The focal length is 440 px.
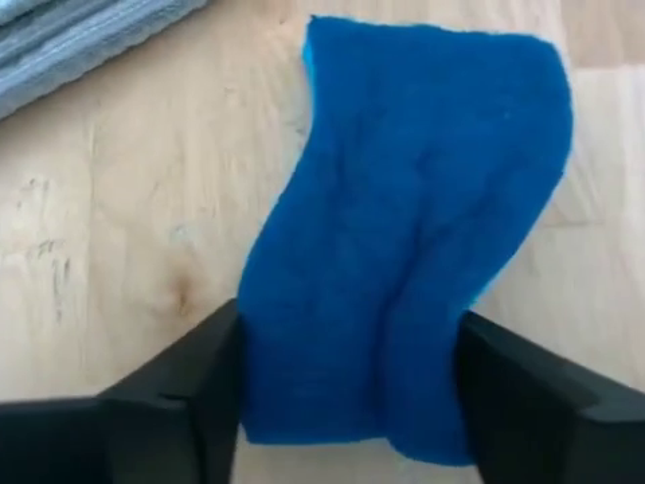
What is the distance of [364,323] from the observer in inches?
3.70

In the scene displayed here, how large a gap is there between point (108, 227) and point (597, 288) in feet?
0.437

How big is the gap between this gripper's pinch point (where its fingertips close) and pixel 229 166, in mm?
53

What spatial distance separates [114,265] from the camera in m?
0.112

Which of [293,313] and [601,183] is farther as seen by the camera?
[601,183]

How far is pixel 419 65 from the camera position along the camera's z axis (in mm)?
105

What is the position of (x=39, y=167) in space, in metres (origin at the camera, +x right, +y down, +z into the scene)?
(-0.077, -0.020, 0.115)

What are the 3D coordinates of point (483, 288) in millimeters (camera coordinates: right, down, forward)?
(34, 10, 94)

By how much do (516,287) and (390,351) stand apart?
48mm

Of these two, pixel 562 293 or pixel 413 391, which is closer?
pixel 413 391

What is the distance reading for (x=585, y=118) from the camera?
13.0 cm

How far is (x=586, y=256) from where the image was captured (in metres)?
0.122

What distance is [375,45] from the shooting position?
10.6 cm

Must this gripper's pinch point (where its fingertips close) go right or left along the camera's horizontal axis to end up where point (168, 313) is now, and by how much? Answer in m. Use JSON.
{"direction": "left", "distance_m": 0.046}

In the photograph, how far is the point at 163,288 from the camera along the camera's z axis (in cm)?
11.2

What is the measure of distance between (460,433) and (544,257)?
0.189ft

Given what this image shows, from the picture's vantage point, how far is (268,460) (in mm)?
106

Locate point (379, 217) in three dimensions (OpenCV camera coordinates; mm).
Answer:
(13, -6, 97)

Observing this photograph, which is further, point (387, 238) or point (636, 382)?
point (636, 382)

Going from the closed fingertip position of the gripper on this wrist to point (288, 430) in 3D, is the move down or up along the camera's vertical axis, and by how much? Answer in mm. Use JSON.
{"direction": "down", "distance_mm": 21}

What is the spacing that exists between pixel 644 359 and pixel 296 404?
3.75 inches

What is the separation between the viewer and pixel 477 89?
10.3 cm

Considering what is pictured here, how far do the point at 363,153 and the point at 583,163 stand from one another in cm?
7.1

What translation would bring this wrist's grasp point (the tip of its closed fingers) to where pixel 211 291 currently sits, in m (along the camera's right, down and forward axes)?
(-0.036, -0.007, 0.003)
